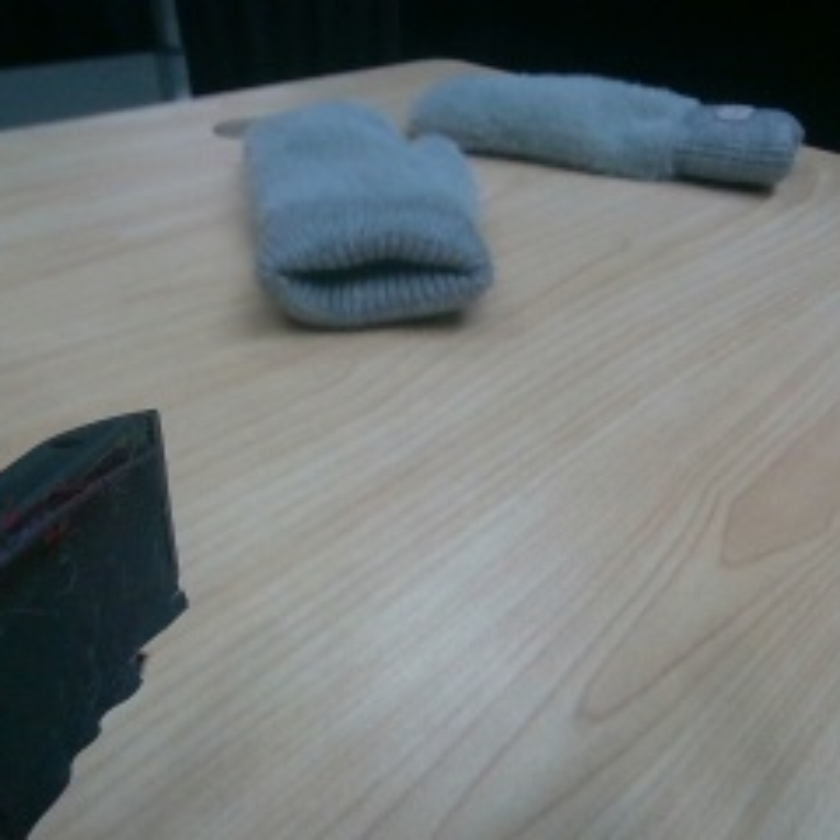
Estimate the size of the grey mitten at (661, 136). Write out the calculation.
Actual span: about 20.6 cm
Opposite edges: (425, 94), (791, 159)
Apparent span = sqrt((791 - 425)^2 + (159 - 94)^2) = 372 px
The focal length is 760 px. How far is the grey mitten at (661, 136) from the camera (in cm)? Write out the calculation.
Distance from the camera = focal length * actual span / apparent span = 760 * 20.6 / 372 = 42.1 cm
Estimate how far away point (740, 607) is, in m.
0.175
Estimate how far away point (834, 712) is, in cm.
15.3
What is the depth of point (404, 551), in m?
0.186
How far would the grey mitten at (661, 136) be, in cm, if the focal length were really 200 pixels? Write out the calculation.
Distance from the camera = focal length * actual span / apparent span = 200 * 20.6 / 372 = 11.1 cm
